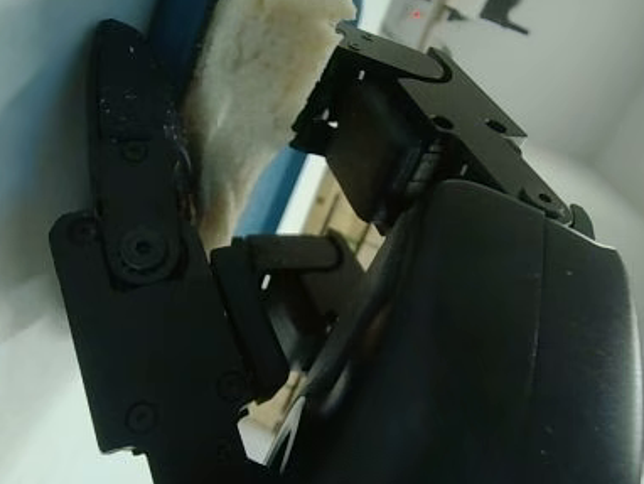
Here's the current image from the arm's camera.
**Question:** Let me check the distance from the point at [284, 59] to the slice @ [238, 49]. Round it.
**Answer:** 1 centimetre

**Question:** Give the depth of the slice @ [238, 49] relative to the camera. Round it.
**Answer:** 10 centimetres

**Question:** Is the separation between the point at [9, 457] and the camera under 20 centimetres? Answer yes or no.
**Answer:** Yes

